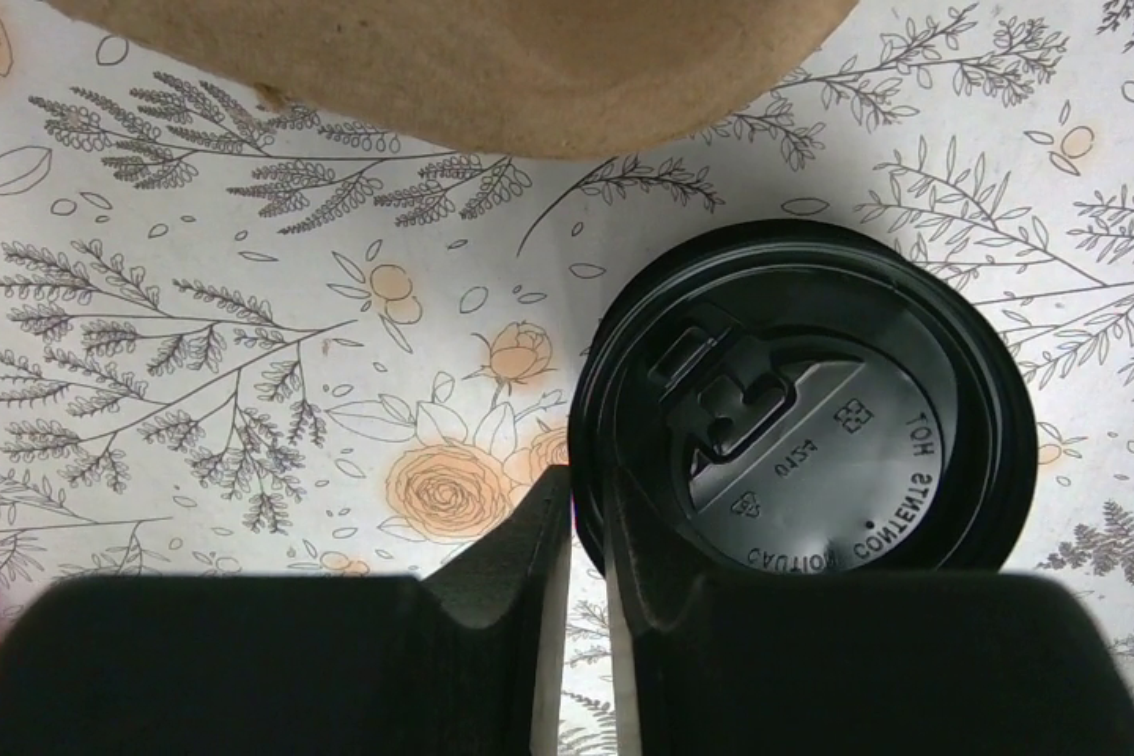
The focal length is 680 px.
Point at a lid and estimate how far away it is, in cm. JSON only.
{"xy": [804, 397], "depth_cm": 15.3}
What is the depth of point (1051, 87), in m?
0.152
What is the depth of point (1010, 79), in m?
0.151
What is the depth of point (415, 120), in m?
0.075
